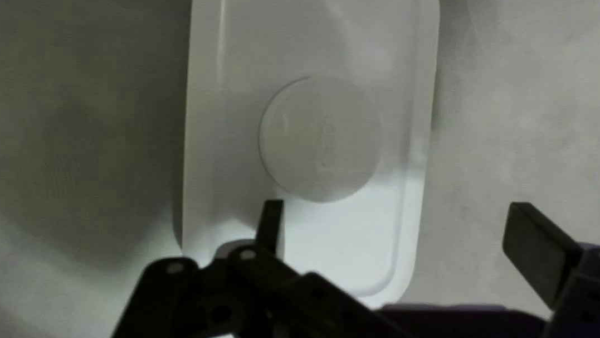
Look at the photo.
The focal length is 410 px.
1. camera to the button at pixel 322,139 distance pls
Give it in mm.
175mm
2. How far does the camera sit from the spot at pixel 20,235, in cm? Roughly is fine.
17cm
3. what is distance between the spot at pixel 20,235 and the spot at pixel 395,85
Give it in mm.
169mm
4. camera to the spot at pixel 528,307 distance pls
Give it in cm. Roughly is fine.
26cm
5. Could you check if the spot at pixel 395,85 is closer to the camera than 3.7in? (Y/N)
N
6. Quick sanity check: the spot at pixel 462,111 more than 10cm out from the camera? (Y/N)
Y
